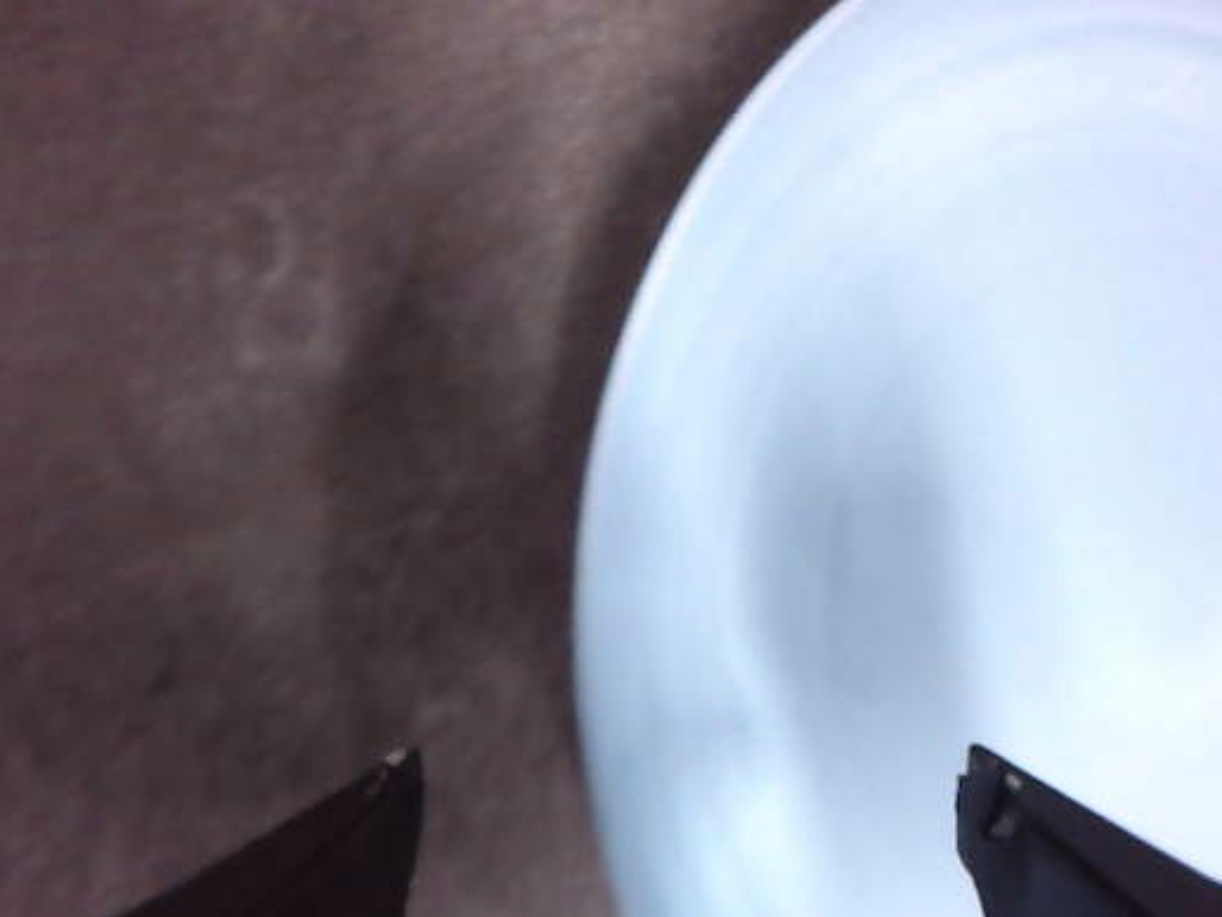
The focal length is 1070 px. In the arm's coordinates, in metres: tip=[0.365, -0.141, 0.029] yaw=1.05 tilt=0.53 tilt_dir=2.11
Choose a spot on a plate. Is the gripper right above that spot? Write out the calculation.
Plate: at (1017, 407)
Going straight down, the gripper lands at: (660, 774)
Offset right in the image: about 0.057 m
Offset up in the image: about 0.055 m
Image right, in the arm's axes = (cos(yaw), sin(yaw)) = (cos(1.05), sin(1.05)) = (0.498, 0.867)
Image up, in the arm's axes = (-sin(yaw), cos(yaw)) = (-0.867, 0.498)
Move = offset right * image right + offset up * image up = 0.057 * (0.498, 0.867) + 0.055 * (-0.867, 0.498) = (-0.019, 0.077) m
New position = tip + move = (0.365, -0.141) + (-0.019, 0.077) = (0.346, -0.064) m
Length of the move = sqrt((-0.019)^2 + 0.077^2) = 0.079 m
Lined up (within 0.02 m)? 0.079 >= 0.02, so no
